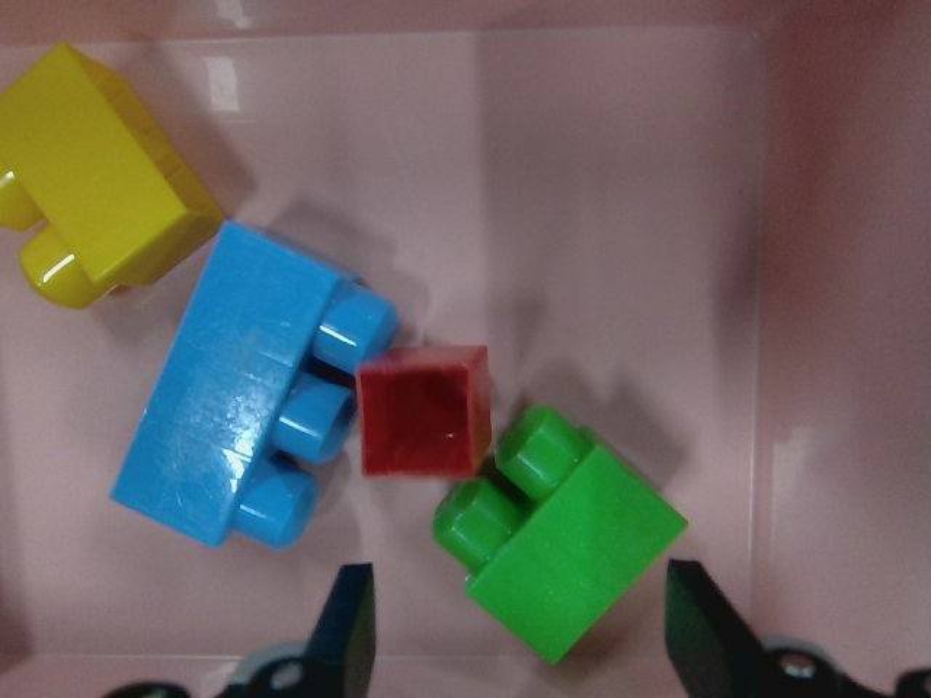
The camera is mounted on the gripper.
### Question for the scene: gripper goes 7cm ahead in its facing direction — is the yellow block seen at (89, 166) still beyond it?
No.

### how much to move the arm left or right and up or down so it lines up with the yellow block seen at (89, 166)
12.6cm left and 10.7cm up should do it.

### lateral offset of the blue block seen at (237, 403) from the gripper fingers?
8.2cm left.

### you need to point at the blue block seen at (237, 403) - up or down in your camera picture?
That's a move up.

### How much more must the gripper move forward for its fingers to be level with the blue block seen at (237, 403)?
Close to 4.8cm.

